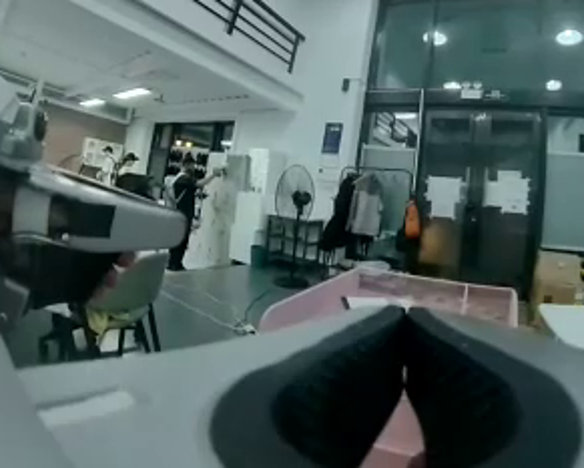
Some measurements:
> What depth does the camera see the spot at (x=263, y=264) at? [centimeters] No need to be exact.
467 centimeters
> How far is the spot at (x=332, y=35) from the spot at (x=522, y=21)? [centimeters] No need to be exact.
297 centimeters
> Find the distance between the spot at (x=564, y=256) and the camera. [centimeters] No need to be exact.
242 centimeters
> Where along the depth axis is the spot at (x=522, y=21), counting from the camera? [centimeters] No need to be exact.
260 centimeters
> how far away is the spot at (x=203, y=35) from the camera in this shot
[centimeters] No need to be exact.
306 centimeters
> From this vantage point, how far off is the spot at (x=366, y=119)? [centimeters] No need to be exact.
418 centimeters
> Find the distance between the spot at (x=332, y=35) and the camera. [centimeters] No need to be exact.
412 centimeters
